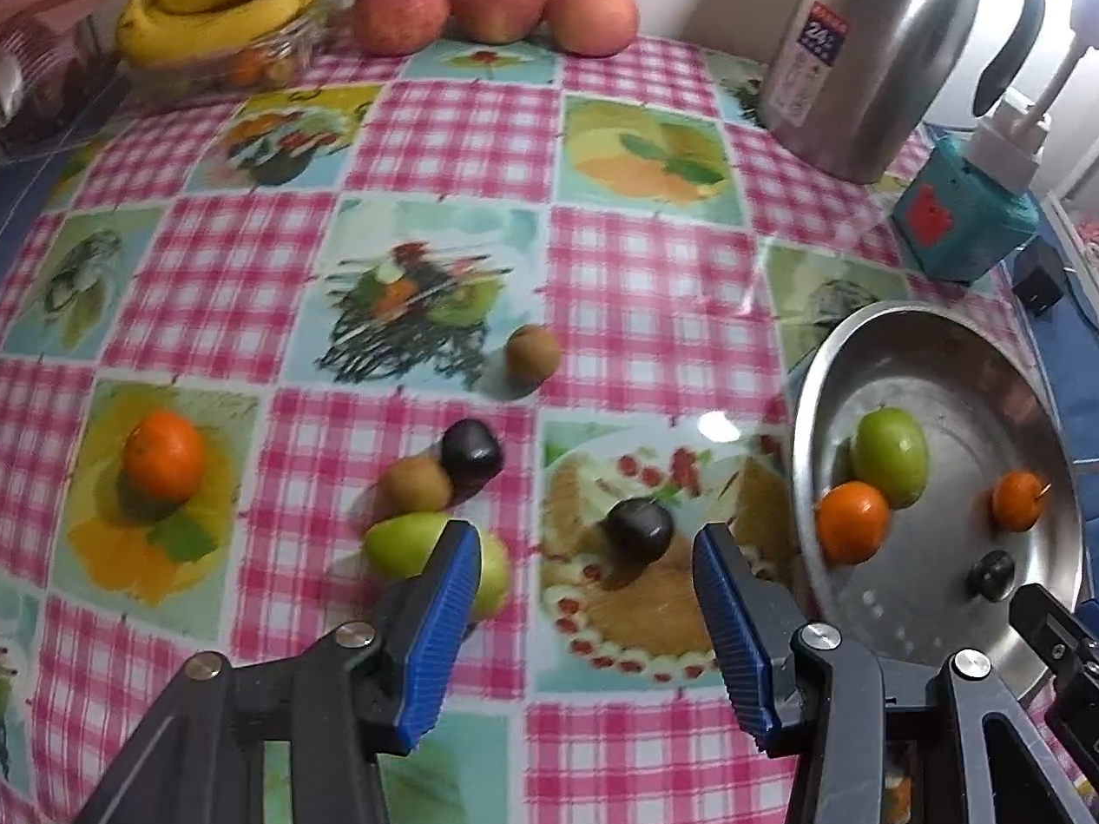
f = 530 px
Question: Would shifting the dark fruit @ (637, 527) a little to the right in the picture bring it closer to the green fruit @ (887, 445) there?
Answer: Yes

Question: If a zoomed-in crop is centered on the green fruit @ (887, 445) and I want it on the dark fruit @ (637, 527) instead, which way do I slide the crop, right or left?
Answer: Left

